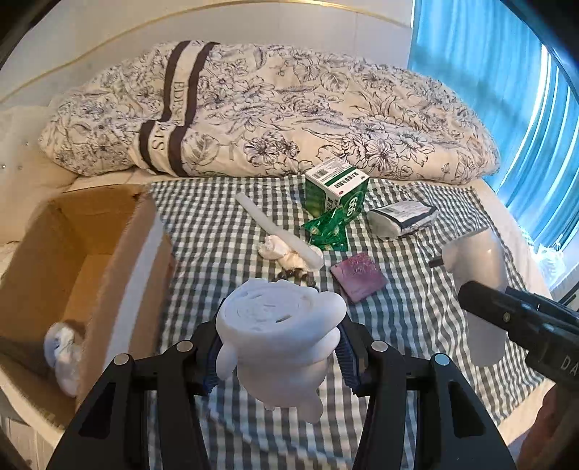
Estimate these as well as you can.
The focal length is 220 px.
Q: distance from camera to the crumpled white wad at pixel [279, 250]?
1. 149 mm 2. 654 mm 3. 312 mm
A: 3
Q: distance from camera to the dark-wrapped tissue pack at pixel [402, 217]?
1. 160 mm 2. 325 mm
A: 2
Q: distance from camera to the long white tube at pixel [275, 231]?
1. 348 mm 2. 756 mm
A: 1
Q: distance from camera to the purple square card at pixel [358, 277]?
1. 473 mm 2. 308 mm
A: 2
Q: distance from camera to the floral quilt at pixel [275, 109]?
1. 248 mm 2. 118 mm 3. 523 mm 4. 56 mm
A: 3
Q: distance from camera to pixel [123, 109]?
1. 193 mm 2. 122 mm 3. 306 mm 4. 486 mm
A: 4
